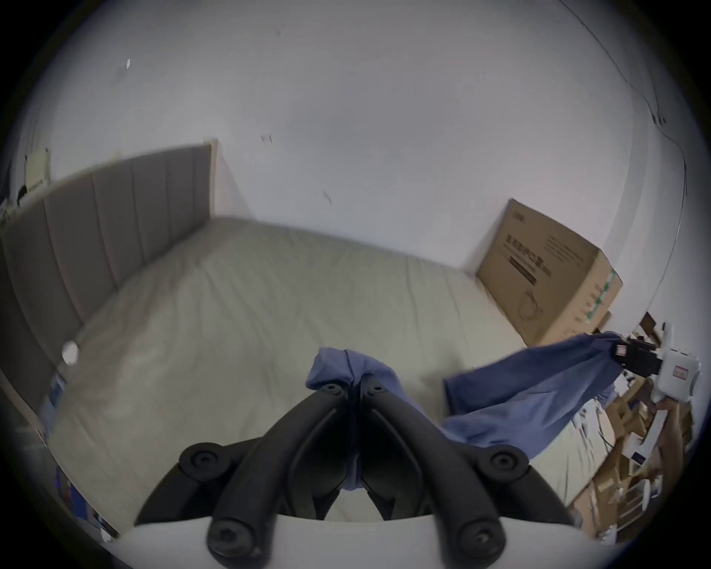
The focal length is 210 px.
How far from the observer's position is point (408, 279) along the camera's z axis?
816 mm

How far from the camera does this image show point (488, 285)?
100.7 centimetres

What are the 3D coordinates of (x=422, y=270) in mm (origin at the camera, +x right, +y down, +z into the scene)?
(302, -66, 919)

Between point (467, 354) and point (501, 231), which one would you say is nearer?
point (467, 354)

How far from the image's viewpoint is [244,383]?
323mm

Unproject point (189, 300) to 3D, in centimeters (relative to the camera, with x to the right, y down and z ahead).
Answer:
(-41.9, 3.7, 42.4)

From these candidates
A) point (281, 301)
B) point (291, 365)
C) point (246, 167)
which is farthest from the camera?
point (246, 167)

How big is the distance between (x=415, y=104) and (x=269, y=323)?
0.993m

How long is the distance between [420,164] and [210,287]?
93.7cm

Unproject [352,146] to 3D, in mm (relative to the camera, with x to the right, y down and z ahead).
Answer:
(-14, -597, 776)

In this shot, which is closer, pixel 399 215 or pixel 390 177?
pixel 390 177

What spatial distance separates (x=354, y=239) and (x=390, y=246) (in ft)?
0.615

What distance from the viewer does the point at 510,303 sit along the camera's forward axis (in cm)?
82.5

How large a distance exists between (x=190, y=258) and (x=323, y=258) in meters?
0.476

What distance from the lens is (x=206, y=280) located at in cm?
49.6

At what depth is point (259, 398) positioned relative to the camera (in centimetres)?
31.1

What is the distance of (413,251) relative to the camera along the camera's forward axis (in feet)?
3.491

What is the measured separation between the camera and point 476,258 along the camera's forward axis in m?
1.088

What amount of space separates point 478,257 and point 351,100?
104.1 centimetres

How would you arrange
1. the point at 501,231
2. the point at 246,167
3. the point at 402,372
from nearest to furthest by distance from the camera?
the point at 402,372, the point at 246,167, the point at 501,231

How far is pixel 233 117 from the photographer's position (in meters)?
0.647

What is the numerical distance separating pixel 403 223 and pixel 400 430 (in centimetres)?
100.4
